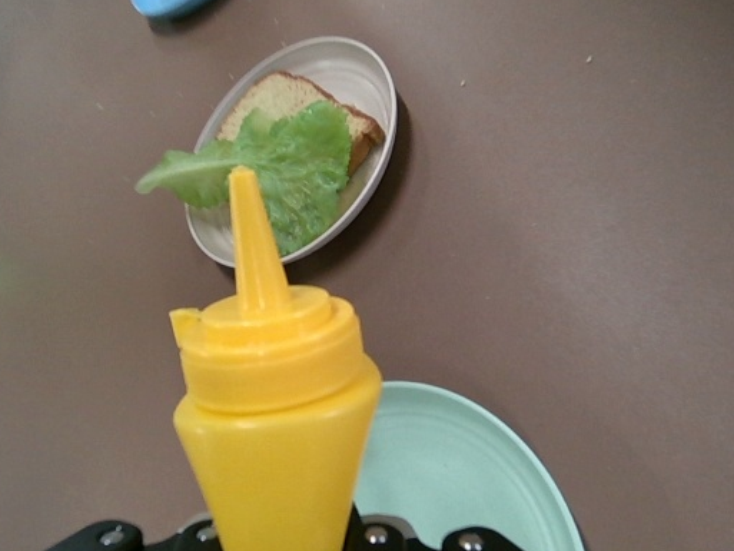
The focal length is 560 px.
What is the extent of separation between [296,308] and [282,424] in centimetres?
2.1

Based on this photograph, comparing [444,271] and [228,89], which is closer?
[444,271]

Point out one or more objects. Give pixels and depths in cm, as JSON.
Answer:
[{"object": "mint-green plate", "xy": [474, 478], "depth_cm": 28.2}, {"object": "yellow squeeze bottle", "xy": [273, 420], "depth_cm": 9.3}, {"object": "beige plate", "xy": [374, 76], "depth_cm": 41.0}, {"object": "ruffled green lettuce leaf", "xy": [288, 162], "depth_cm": 39.0}]

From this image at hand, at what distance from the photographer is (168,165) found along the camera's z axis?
1.374 ft

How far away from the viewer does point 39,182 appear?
657 mm

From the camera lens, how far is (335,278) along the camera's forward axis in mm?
383

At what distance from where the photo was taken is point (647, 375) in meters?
0.269

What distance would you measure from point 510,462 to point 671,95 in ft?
0.724

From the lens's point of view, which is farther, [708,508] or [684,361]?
[684,361]

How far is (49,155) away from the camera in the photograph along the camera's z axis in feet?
2.191

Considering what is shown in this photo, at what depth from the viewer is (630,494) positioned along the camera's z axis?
0.255m

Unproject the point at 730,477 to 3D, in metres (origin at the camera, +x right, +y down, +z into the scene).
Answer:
(0.157, 0.087, 0.240)

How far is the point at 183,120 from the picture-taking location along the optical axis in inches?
21.48

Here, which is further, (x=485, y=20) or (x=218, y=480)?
(x=485, y=20)

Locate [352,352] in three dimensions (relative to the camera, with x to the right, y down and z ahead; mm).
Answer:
(-3, 14, 102)

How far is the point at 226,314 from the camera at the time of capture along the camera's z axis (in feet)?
0.339

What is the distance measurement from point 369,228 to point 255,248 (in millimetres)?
284

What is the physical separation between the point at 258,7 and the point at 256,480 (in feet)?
1.816
